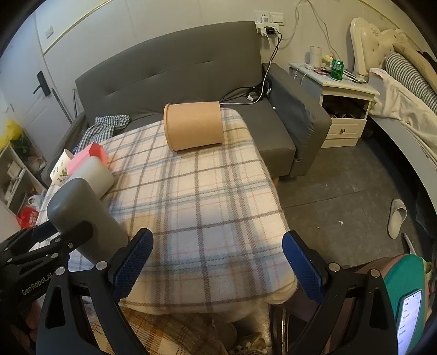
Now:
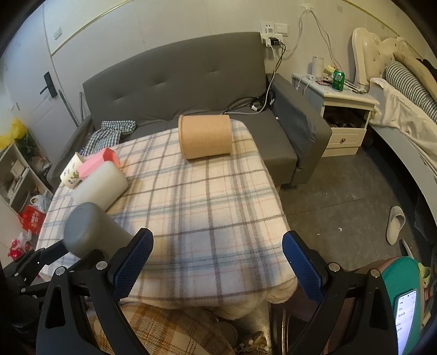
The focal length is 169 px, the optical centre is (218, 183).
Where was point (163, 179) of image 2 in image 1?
[150, 173]
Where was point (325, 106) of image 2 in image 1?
[324, 96]
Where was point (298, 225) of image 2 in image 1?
[297, 219]
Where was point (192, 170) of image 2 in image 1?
[180, 162]
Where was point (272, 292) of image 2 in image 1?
[269, 296]
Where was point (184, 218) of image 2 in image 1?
[170, 215]
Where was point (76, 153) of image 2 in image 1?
[65, 150]
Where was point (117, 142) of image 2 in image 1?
[110, 137]
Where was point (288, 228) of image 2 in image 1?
[287, 226]
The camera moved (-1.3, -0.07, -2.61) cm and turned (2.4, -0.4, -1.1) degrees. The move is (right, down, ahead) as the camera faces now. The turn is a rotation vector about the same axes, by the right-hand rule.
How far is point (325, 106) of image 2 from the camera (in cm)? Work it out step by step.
Match in image 1: (324, 96)
Lens distortion: too large to triangulate
Estimated depth: about 68.7 cm
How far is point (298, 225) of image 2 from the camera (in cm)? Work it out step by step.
Match in image 1: (297, 219)
Lens distortion: too large to triangulate
Estimated depth: about 70.7 cm
